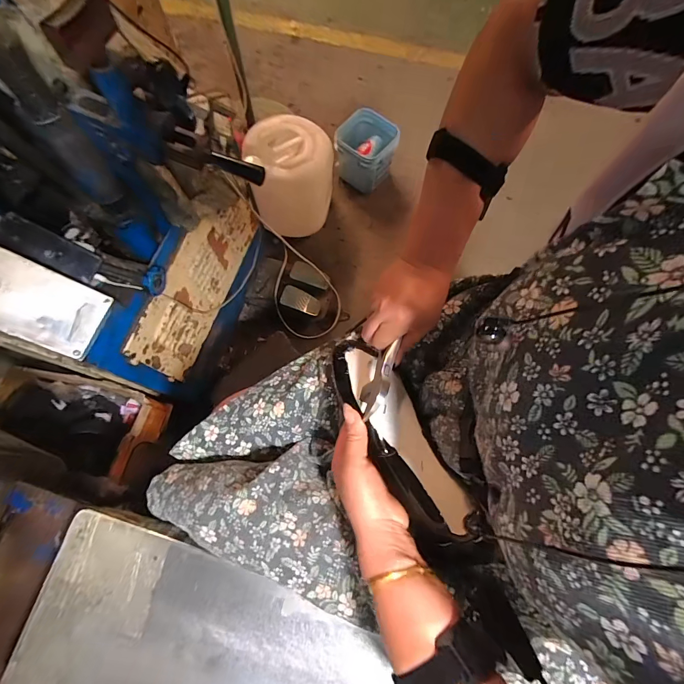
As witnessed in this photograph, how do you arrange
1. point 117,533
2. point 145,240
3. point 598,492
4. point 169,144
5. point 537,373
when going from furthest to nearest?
point 145,240 → point 169,144 → point 117,533 → point 537,373 → point 598,492

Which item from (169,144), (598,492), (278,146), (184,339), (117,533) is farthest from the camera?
(278,146)

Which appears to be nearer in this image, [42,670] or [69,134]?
[42,670]

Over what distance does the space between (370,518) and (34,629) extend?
0.439m

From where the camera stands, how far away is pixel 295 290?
1.287 metres

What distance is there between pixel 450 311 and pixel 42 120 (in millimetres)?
655

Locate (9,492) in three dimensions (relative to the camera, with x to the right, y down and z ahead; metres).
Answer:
(-0.491, 0.223, 0.539)

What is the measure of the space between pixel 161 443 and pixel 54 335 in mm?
388

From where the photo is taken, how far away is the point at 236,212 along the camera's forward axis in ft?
3.364

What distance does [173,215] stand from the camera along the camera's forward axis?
75.5cm

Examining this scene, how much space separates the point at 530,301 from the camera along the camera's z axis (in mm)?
239

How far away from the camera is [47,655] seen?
423 mm

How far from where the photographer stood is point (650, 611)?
0.494ft

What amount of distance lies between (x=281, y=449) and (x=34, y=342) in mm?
492

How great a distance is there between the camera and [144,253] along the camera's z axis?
0.880m

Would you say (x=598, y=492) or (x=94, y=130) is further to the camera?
(x=94, y=130)

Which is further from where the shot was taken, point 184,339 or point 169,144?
point 184,339

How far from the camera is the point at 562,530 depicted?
189 mm

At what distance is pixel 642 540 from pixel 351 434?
24.9cm

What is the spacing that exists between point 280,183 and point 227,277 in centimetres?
36.8

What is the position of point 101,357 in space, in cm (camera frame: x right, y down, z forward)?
(-46.7, 3.0, 70.8)

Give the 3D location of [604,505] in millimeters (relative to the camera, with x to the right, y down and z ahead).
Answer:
(122, 76, 170)

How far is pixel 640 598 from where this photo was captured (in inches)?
6.06
